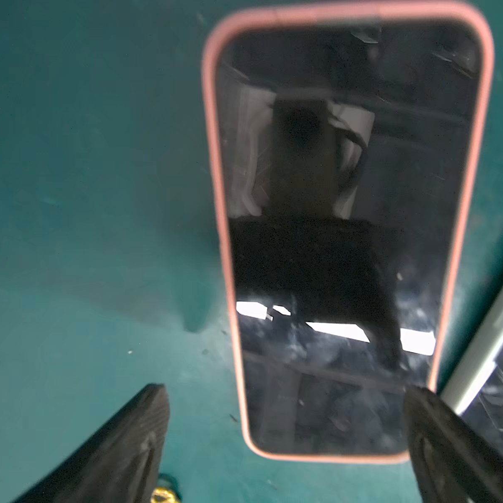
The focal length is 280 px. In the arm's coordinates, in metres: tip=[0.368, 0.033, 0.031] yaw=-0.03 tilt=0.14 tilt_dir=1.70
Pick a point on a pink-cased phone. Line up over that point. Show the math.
Pink-cased phone: at (346, 217)
Going straight down, the gripper lands at: (287, 363)
Offset right in the image ~ 0.020 m
Offset up in the image ~ 0.057 m
Image right, in the arm's axes = (cos(yaw), sin(yaw)) = (cos(-0.03), sin(-0.03)) = (1.000, -0.030)
Image up, in the arm's axes = (-sin(yaw), cos(yaw)) = (0.030, 1.000)
Move = offset right * image right + offset up * image up = 0.020 * (1.000, -0.030) + 0.057 * (0.030, 1.000) = (0.022, 0.056) m
Target = tip + move = (0.368, 0.033) + (0.022, 0.056) = (0.390, 0.089) m
Length of the move = sqrt(0.022**2 + 0.056**2) = 0.060 m
Lined up before the move (within 0.02 m)? 0.060 >= 0.02, so no
